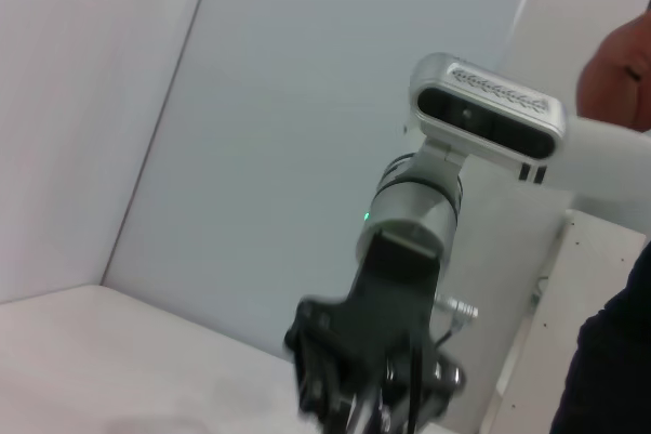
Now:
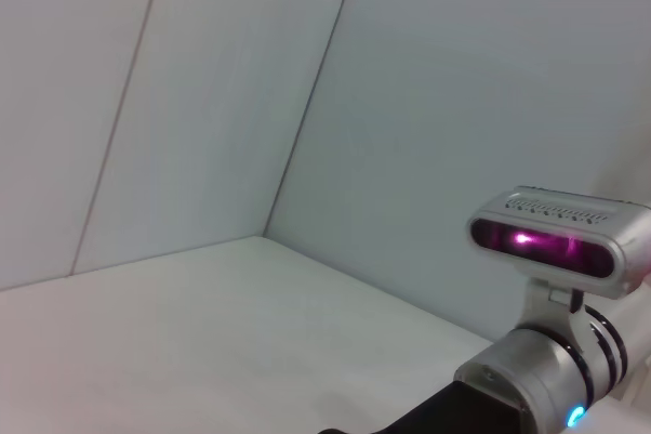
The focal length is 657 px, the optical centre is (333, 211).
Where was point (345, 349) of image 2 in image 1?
[182, 405]
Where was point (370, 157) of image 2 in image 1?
[218, 197]
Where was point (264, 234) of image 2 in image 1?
[101, 282]
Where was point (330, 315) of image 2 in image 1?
[169, 368]
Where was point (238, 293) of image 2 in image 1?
[60, 350]
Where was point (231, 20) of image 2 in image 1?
[53, 49]
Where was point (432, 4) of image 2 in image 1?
[278, 45]
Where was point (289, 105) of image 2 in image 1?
[128, 142]
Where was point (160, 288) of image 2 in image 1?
out of view
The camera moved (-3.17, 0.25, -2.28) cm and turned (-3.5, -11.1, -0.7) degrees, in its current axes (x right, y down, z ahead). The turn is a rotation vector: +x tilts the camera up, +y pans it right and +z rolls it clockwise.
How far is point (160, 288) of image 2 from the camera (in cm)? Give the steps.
In image 1: out of view, so can't triangulate
Estimated depth ≈ 62.6 cm
